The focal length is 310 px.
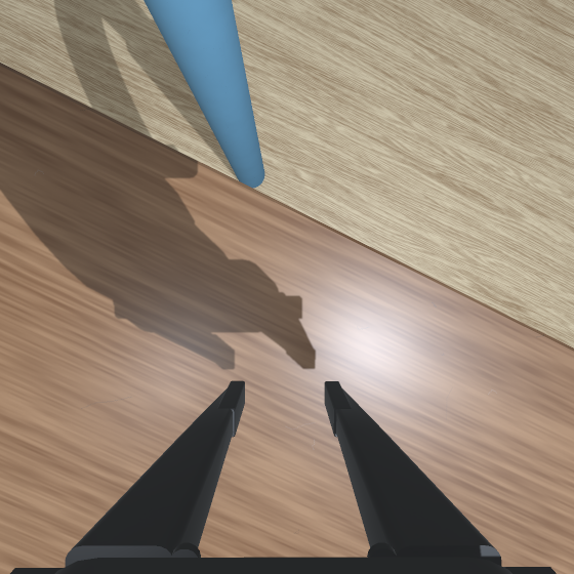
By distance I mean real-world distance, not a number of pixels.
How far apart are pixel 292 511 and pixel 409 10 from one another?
132.5cm

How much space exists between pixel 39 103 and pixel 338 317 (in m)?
0.209

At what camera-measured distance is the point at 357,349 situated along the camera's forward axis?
0.187m

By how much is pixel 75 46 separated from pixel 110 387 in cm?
124.8

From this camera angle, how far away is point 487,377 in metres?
0.189

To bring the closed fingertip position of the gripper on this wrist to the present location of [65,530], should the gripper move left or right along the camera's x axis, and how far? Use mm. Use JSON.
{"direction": "left", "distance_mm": 137}

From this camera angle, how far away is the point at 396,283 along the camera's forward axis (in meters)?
0.184

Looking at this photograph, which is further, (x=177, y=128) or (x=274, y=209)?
(x=177, y=128)

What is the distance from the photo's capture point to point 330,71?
0.978 meters

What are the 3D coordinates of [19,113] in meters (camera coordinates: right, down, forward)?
(-0.150, -0.098, 0.174)

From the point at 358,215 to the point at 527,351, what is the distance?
2.862 feet

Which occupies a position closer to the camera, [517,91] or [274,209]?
[274,209]

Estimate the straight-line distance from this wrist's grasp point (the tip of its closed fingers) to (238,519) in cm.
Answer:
10.3

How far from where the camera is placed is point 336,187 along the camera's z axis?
1.005 metres

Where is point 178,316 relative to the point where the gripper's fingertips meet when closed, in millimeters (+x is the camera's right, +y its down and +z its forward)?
(-63, -36, 26)

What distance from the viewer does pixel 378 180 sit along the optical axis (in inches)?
39.58

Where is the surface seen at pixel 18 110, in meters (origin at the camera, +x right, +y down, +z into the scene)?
(-0.151, -0.099, 0.174)

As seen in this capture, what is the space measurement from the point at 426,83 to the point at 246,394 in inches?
45.99

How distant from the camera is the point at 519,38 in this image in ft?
3.211

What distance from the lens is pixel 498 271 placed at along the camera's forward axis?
1033mm

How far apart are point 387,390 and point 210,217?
14.8cm

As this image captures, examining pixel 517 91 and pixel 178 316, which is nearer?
pixel 178 316

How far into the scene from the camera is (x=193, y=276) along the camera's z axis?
18.2cm

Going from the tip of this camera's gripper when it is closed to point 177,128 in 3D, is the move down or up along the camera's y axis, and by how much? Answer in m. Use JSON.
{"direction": "up", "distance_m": 0.558}

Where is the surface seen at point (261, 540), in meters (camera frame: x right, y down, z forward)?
(-0.016, 0.160, 0.195)
